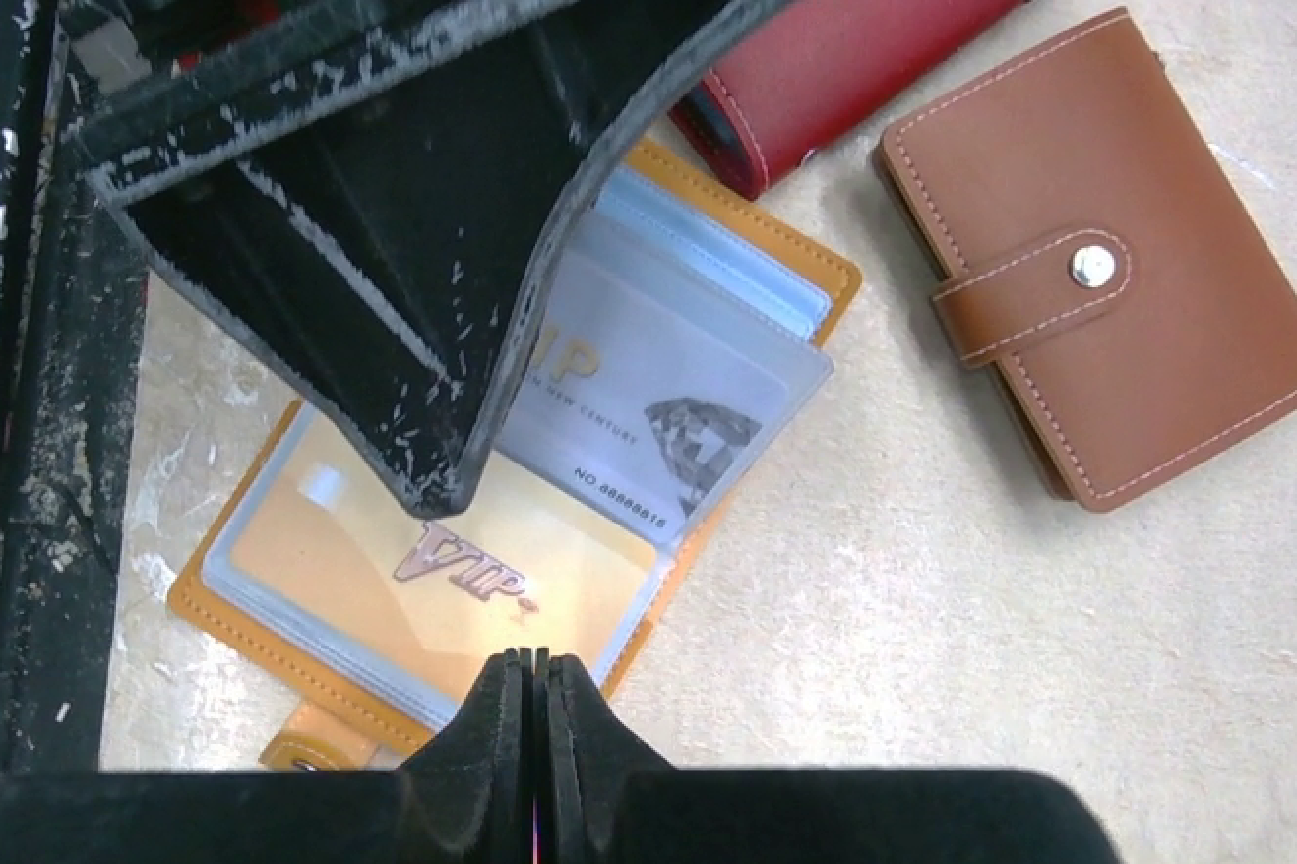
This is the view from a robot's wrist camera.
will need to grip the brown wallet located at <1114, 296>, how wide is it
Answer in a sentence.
The true width of the brown wallet located at <1114, 296> is 7.8 centimeters.
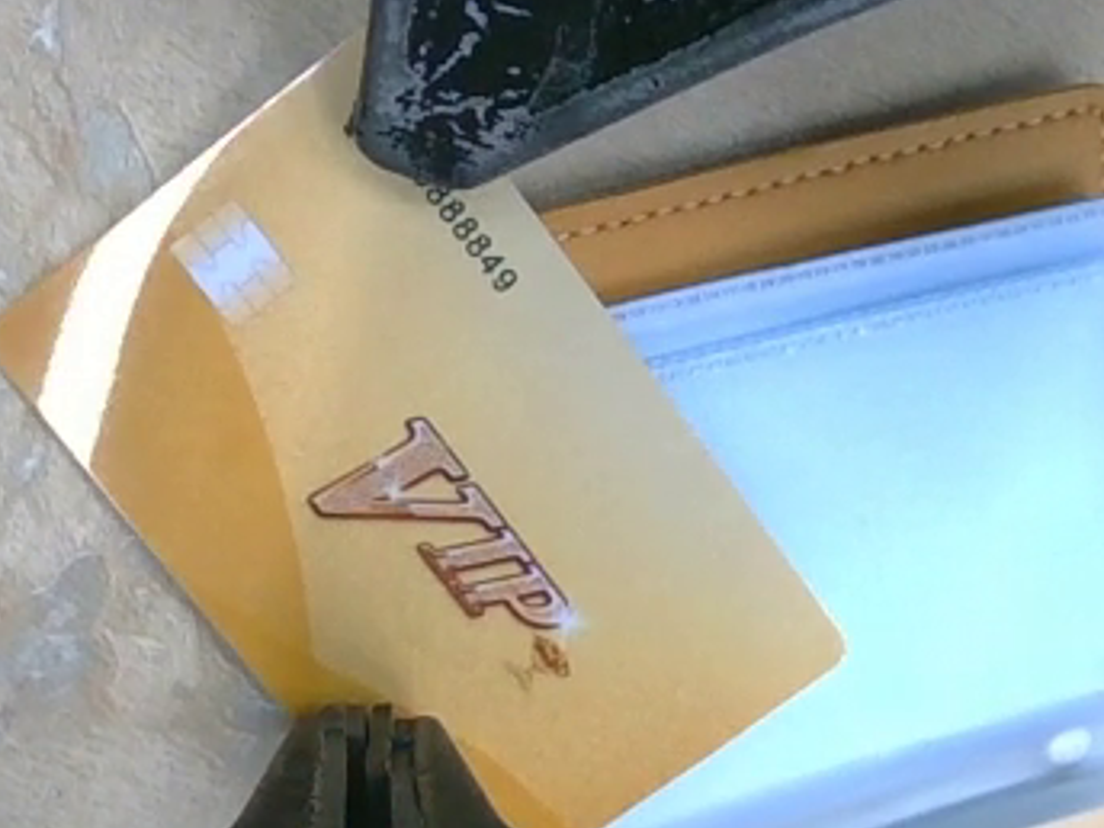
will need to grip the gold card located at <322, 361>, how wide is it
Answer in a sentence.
The true width of the gold card located at <322, 361> is 5.4 centimeters.
